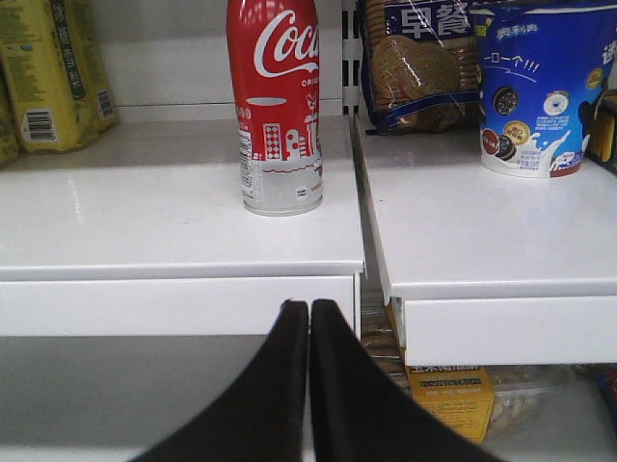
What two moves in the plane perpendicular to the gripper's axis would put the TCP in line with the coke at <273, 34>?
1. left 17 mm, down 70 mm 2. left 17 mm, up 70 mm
2
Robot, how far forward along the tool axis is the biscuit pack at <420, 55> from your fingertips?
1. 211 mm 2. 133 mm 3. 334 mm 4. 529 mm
3
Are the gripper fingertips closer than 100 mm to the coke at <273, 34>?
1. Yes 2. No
2
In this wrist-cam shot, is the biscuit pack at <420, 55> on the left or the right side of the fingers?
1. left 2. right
2
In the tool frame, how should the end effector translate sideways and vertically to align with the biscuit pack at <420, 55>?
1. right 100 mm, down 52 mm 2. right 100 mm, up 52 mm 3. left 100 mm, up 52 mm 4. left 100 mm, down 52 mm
2
